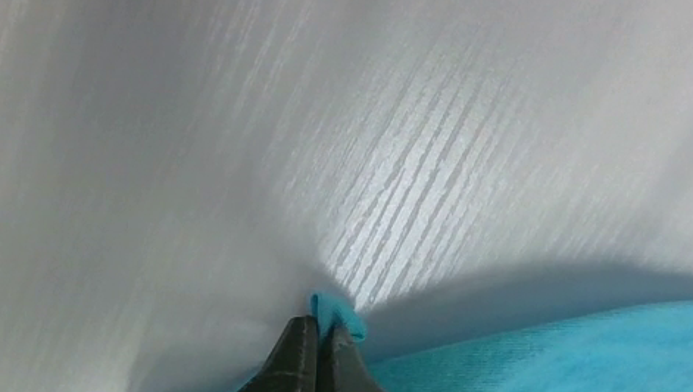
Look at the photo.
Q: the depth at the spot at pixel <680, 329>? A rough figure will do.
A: 17 cm
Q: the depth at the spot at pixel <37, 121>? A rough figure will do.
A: 12 cm
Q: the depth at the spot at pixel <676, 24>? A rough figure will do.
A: 14 cm
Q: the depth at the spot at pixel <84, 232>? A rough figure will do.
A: 13 cm
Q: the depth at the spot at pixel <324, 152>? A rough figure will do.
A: 14 cm
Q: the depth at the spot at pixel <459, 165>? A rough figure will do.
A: 14 cm
